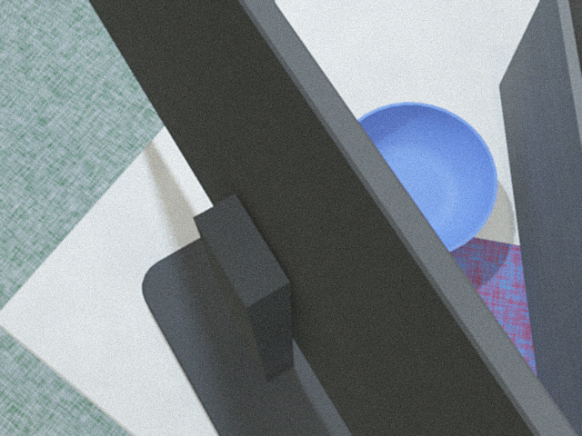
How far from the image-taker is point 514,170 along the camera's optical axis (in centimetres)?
70.4

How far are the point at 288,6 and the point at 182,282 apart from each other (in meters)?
0.294

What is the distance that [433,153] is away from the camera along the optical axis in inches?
28.21

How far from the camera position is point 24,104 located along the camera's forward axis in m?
1.485

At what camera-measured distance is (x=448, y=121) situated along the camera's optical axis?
2.296 ft

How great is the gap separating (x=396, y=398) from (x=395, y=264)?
0.114 meters

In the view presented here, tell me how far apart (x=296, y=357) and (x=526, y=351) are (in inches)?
7.52

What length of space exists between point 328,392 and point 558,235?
0.696 feet

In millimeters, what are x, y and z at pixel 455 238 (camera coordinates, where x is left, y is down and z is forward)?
(-138, 17, 671)

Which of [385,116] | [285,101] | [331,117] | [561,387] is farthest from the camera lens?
[385,116]

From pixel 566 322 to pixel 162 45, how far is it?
36.3 cm

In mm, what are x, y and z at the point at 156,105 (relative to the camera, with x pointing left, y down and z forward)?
(97, -81, 577)

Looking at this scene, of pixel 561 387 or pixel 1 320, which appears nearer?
pixel 561 387

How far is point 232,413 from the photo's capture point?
2.100ft

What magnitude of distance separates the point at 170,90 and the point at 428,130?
12.73 inches

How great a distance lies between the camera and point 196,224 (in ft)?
1.343

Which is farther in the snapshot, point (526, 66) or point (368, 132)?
point (368, 132)

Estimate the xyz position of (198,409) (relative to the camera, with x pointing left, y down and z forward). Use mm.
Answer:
(75, 156, 654)

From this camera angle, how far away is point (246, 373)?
2.134ft

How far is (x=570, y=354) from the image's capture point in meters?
0.575

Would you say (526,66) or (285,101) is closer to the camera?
(285,101)

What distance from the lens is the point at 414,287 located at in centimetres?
19.7

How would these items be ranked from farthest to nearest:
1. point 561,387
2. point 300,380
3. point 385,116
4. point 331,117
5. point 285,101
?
point 385,116, point 300,380, point 561,387, point 285,101, point 331,117
